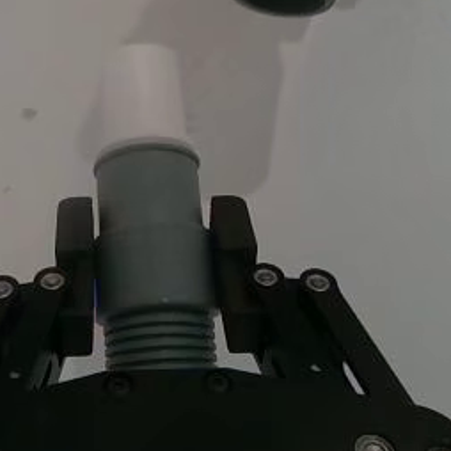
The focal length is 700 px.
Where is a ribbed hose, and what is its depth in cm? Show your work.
Location: (158, 340)
Endpoints: (105, 341), (213, 338)
Apparent size = √((213 - 105)² + (341 - 338)²) = 108 px
True size ≈ 2.1 cm
Distance = focal length · true size / apparent size = 700 · 2.1 / 108 = 13.6 cm
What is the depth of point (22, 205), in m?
0.207
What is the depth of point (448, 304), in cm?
17.1
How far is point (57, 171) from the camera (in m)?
0.209
